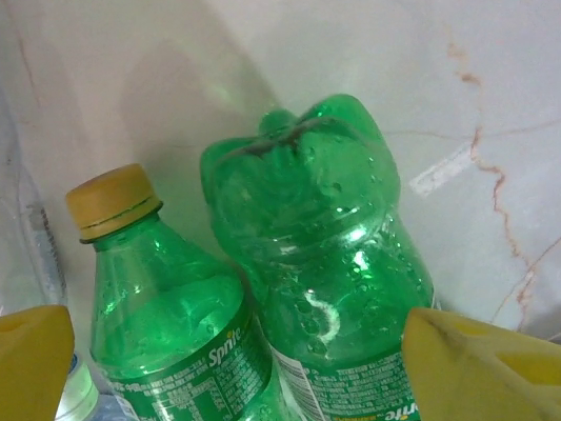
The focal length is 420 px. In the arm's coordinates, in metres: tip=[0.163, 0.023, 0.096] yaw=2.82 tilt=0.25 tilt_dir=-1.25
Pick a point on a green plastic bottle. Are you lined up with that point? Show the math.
Green plastic bottle: at (179, 348)
Where the gripper would land: (253, 267)
Error right in the image ≈ -0.023 m
Error up in the image ≈ -0.029 m
Image right, in the arm's axes = (cos(yaw), sin(yaw)) = (cos(2.82), sin(2.82)) = (-0.949, 0.316)
Image up, in the arm's axes = (-sin(yaw), cos(yaw)) = (-0.316, -0.949)
Move = error right × image right + error up × image up = -0.023 × (-0.949, 0.316) + (-0.029) × (-0.316, -0.949) = (0.031, 0.020) m
Goal = tip + move = (0.163, 0.023) + (0.031, 0.020) = (0.194, 0.043) m
Distance to move = √(0.031² + 0.020²) = 0.037 m
Lined up (within 0.02 m)? 0.037 ≥ 0.02, so no
